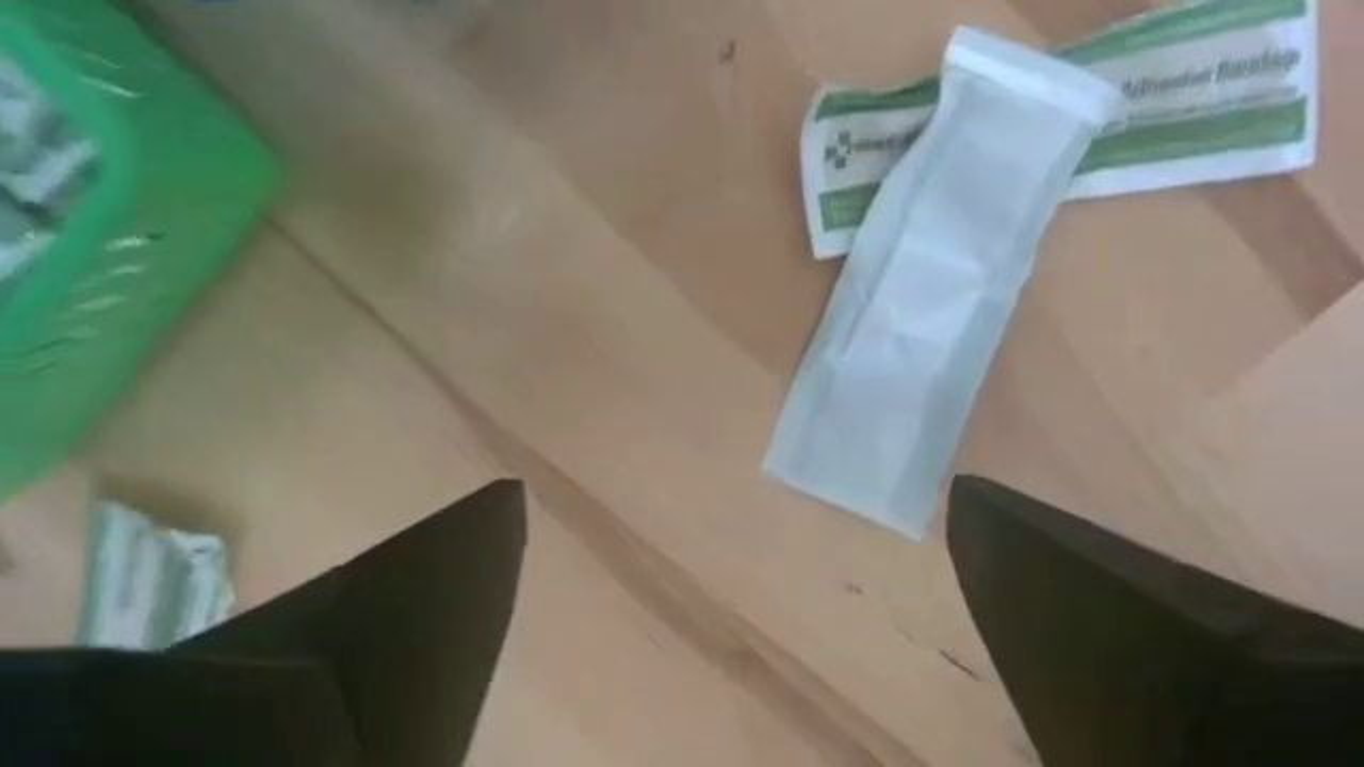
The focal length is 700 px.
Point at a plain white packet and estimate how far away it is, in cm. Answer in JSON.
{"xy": [972, 190], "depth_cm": 12.6}
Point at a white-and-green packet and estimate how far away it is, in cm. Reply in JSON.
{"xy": [1209, 62], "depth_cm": 12.0}
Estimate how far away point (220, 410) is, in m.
0.147
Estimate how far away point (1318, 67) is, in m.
0.122
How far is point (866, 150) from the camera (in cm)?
12.8
